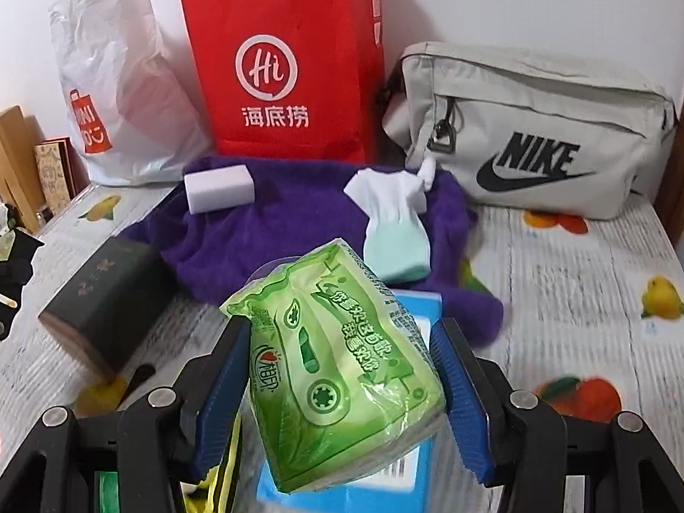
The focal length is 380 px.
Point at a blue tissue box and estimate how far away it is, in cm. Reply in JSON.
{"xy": [354, 492], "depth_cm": 15.9}
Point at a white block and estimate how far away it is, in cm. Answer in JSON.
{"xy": [218, 191], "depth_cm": 42.9}
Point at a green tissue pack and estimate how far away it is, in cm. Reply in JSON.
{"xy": [336, 375], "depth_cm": 10.0}
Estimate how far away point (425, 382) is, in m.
0.092
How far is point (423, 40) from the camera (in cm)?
47.3
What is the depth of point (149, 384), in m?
0.274
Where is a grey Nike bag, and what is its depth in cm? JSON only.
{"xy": [526, 128], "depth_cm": 36.7}
